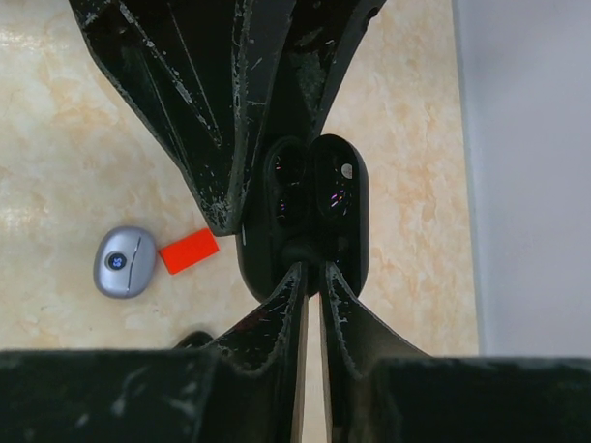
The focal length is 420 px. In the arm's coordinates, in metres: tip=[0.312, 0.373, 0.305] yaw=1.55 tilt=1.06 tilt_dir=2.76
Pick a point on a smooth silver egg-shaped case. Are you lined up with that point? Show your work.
Smooth silver egg-shaped case: at (127, 245)
Where the gripper would land if it went straight down: (157, 257)
Gap right in the picture ≈ -0.026 m
Gap up in the picture ≈ 0.010 m
Picture right, in the arm's axes = (cos(yaw), sin(yaw)) = (cos(1.55), sin(1.55)) = (0.021, 1.000)
Picture up, in the arm's axes = (-sin(yaw), cos(yaw)) = (-1.000, 0.021)
Move = gap right × picture right + gap up × picture up = -0.026 × (0.021, 1.000) + 0.010 × (-1.000, 0.021) = (-0.011, -0.026) m
Goal = tip + move = (0.312, 0.373) + (-0.011, -0.026) = (0.301, 0.347) m
Length of the move = √((-0.011)² + (-0.026)²) = 0.028 m
Lined up (within 0.02 m)? 0.028 ≥ 0.02, so no
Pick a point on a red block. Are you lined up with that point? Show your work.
Red block: at (187, 251)
Where the gripper would land if it went straight down: (157, 257)
Gap right in the picture ≈ 0.028 m
Gap up in the picture ≈ 0.005 m
Picture right, in the arm's axes = (cos(yaw), sin(yaw)) = (cos(1.55), sin(1.55)) = (0.021, 1.000)
Picture up, in the arm's axes = (-sin(yaw), cos(yaw)) = (-1.000, 0.021)
Move = gap right × picture right + gap up × picture up = 0.028 × (0.021, 1.000) + 0.005 × (-1.000, 0.021) = (-0.004, 0.028) m
Goal = tip + move = (0.312, 0.373) + (-0.004, 0.028) = (0.308, 0.401) m
Length of the move = √((-0.004)² + 0.028²) = 0.028 m
Lined up (within 0.02 m)? 0.028 ≥ 0.02, so no
